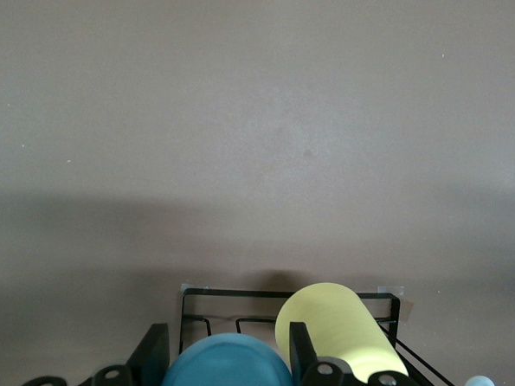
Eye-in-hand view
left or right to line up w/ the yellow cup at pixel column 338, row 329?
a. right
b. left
a.
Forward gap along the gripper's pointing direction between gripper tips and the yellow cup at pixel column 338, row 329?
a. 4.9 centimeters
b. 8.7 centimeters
a.
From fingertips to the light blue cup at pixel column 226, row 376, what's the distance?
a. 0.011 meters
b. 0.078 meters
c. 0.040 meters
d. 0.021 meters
c.
